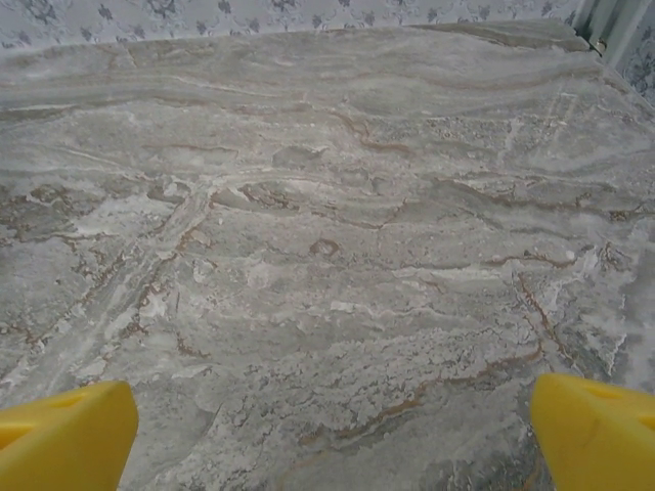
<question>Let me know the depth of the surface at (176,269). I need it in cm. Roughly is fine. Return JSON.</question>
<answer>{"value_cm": 20}</answer>
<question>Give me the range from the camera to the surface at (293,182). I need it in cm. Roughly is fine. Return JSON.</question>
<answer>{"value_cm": 24}</answer>
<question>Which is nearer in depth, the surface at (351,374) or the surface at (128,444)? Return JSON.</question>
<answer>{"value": "surface at (128,444)"}</answer>
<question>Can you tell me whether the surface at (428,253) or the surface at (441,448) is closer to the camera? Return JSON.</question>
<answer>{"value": "surface at (441,448)"}</answer>
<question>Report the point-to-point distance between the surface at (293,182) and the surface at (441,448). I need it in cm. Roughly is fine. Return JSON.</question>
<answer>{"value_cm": 16}</answer>
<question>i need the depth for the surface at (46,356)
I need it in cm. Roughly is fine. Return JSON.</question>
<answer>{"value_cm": 17}</answer>
